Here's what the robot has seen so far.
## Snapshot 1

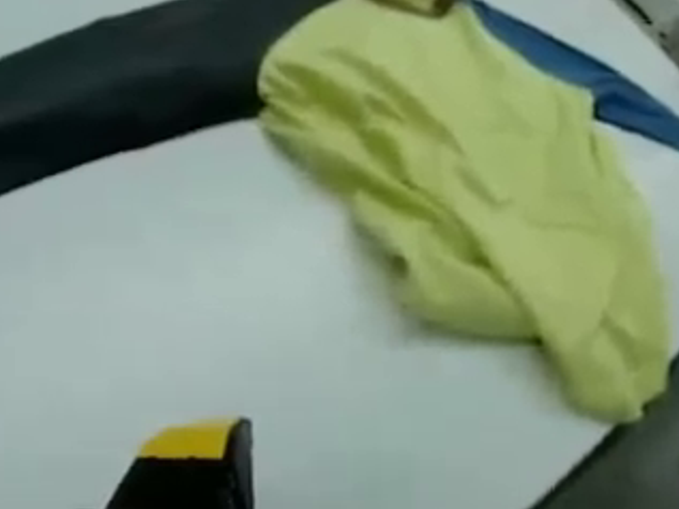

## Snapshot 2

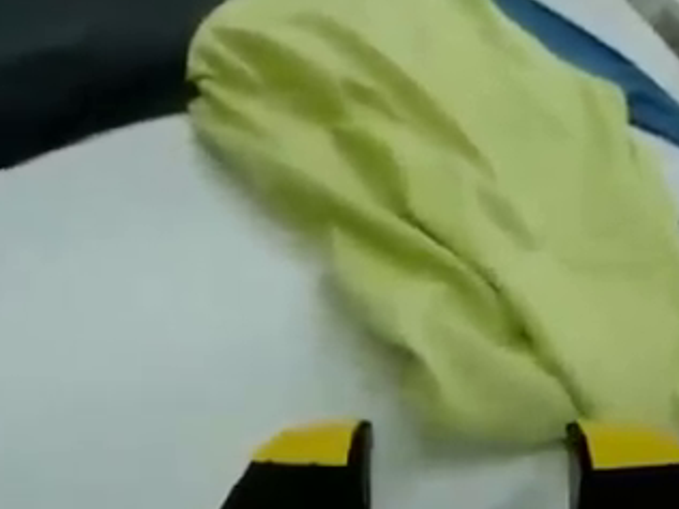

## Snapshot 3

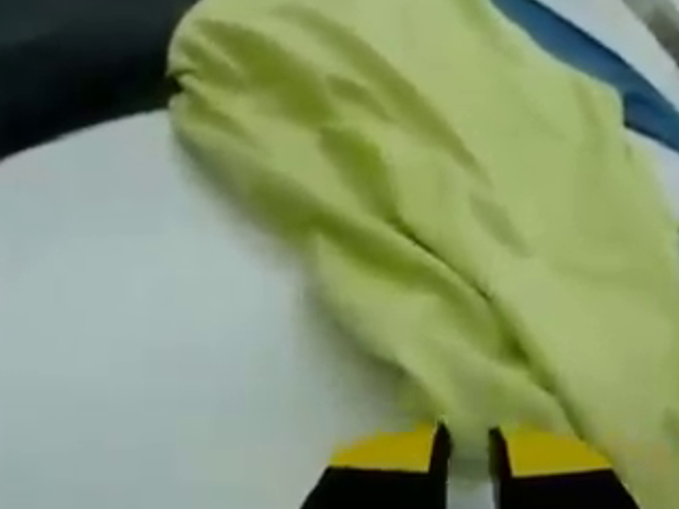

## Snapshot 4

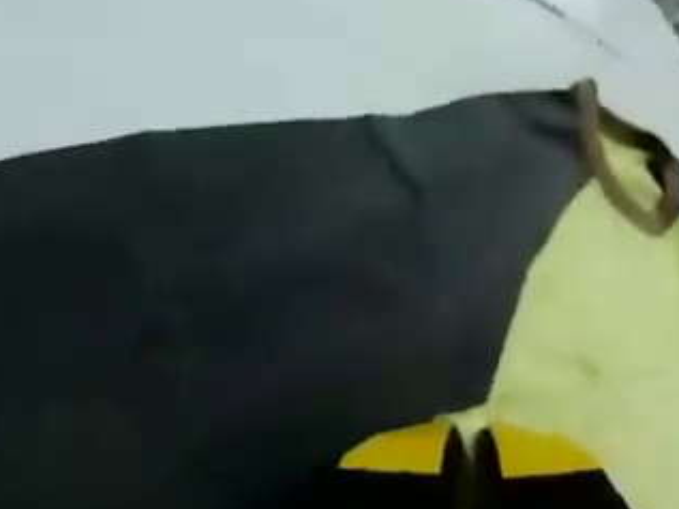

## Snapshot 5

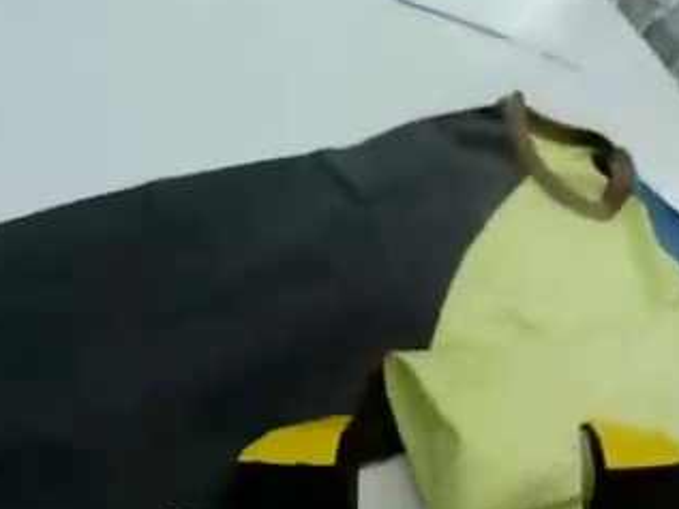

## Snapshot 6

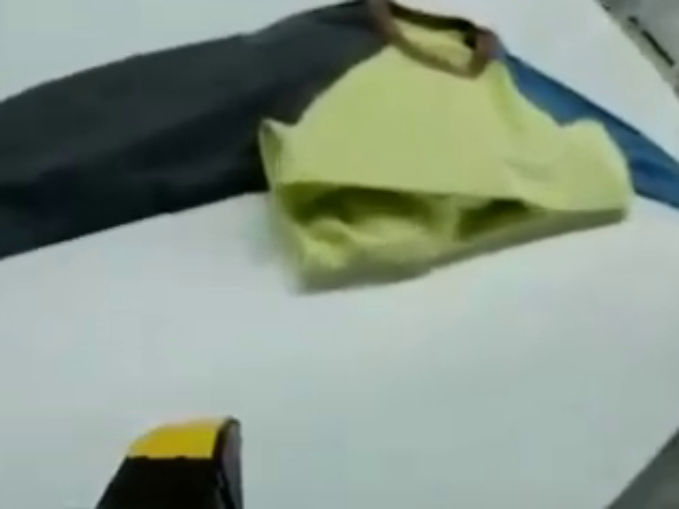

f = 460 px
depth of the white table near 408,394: 218 mm
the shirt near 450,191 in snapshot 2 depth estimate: 166 mm
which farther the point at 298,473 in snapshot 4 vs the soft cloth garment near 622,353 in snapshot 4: the soft cloth garment near 622,353 in snapshot 4
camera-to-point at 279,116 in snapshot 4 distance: 144 mm
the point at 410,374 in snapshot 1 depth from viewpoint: 202 mm
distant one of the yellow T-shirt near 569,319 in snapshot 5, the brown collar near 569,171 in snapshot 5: the brown collar
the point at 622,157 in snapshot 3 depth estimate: 237 mm
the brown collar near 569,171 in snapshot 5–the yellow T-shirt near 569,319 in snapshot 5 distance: 127 mm
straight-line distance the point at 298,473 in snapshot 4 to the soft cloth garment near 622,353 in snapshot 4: 151 mm
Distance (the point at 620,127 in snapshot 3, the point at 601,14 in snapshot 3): 364 mm
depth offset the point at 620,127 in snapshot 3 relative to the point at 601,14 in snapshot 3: -224 mm
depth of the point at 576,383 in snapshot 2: 137 mm
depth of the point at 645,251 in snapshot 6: 353 mm
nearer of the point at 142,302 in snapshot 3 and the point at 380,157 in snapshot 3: the point at 142,302 in snapshot 3
